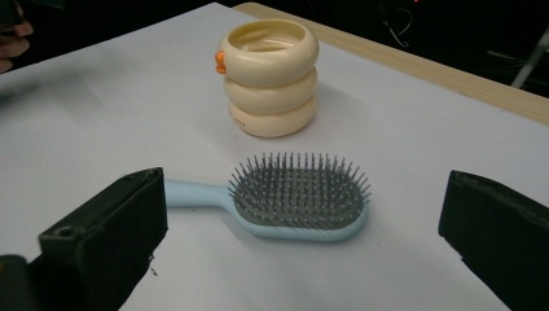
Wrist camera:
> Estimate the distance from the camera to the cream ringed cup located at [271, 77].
26 centimetres
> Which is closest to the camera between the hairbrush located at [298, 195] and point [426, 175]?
the hairbrush located at [298, 195]
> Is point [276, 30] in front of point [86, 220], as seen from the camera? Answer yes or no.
no
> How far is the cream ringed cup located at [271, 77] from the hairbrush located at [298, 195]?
11 centimetres
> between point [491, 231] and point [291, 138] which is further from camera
point [291, 138]
